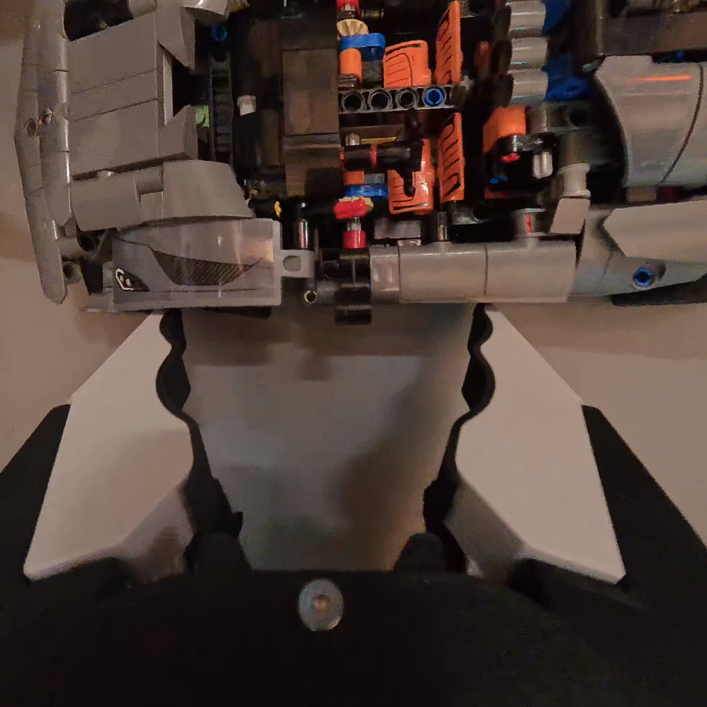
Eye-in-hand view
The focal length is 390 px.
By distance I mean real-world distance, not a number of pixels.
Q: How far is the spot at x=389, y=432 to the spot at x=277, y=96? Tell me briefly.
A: Around 12.5 cm, point to point.
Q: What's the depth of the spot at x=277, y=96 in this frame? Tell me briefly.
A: 10.5 cm from the camera.
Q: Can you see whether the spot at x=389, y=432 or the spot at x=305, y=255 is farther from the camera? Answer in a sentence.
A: That would be the spot at x=389, y=432.
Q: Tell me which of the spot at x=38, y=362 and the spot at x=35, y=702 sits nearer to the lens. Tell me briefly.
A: Going with the spot at x=35, y=702.
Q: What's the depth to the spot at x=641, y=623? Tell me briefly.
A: Roughly 5.7 cm.
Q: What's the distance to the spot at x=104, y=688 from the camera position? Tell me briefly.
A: 4.3 cm.
